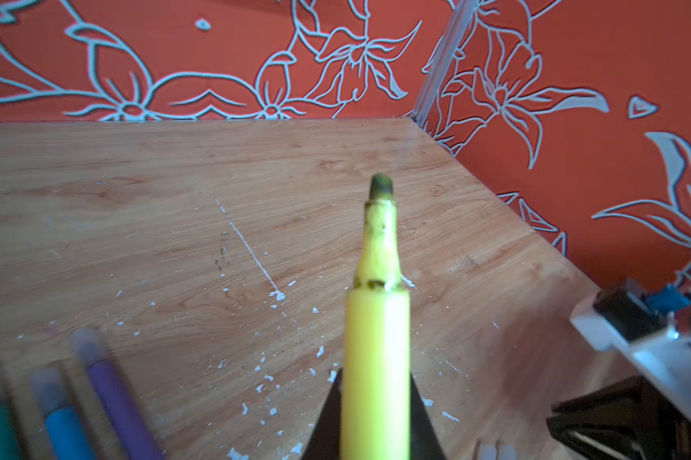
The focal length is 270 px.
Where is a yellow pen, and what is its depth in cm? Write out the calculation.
Pixel: (375, 370)
Edge pixels: (345, 324), (409, 325)
Size in pixels = √((409 − 345)² + (325 − 324)²) = 64 px
Actual size ≈ 1.5 cm
Depth = focal length × actual size / size in pixels = 270 × 1.5 / 64 = 6.3 cm
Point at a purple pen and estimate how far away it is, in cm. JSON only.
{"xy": [145, 455], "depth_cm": 18.9}
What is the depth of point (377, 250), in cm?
6.4
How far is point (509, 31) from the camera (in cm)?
61.6
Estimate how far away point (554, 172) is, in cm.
61.0
